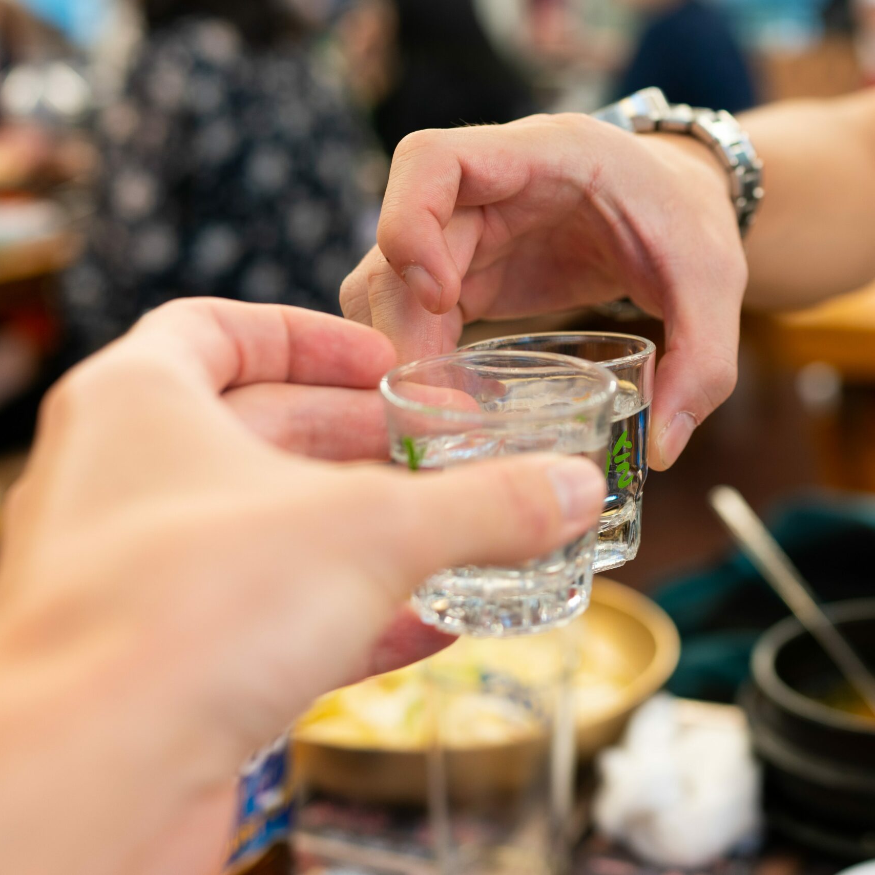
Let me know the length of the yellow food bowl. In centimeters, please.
16.0 centimeters
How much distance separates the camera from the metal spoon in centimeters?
67.0 centimeters
